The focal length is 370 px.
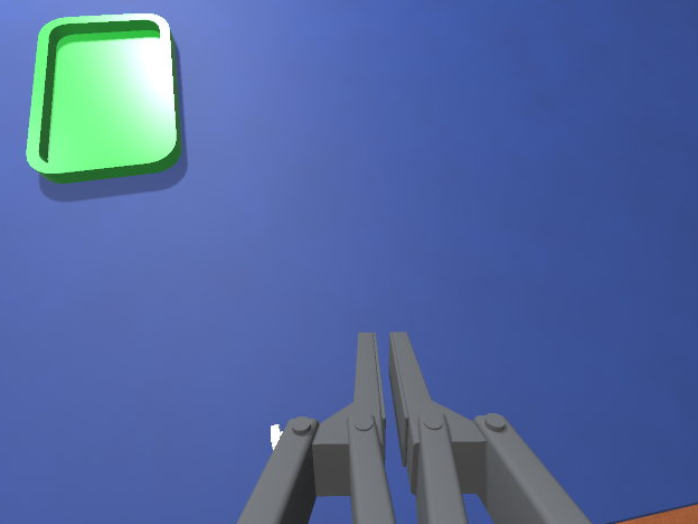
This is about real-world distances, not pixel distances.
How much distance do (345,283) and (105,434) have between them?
0.170 meters

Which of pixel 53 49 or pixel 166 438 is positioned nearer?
pixel 166 438

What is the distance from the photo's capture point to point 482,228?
288 mm

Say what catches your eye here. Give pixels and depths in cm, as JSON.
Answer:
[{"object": "tray", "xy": [104, 99], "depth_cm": 29.6}]

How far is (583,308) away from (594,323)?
0.041 feet

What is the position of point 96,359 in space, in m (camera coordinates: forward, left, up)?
(0.231, 0.157, -0.061)

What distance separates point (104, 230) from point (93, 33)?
19.2cm

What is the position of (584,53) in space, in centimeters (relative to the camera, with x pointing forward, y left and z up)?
(37.2, -24.1, 21.4)

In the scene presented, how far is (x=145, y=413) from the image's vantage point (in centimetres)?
22.3

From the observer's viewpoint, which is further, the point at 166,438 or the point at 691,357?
the point at 691,357

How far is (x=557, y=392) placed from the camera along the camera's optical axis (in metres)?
0.249

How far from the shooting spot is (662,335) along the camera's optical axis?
0.886 feet

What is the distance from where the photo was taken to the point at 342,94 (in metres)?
0.324

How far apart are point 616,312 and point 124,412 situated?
343 millimetres

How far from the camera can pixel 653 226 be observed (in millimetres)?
304

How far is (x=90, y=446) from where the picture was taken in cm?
21.4

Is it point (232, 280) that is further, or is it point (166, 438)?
point (232, 280)

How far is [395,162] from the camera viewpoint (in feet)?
0.995
